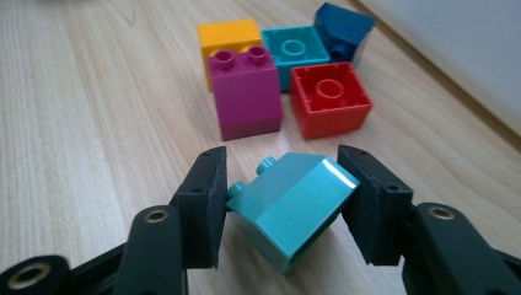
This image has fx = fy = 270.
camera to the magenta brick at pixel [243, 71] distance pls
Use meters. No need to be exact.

approx. 0.12 m

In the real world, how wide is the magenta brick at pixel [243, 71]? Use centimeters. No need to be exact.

approx. 3 cm

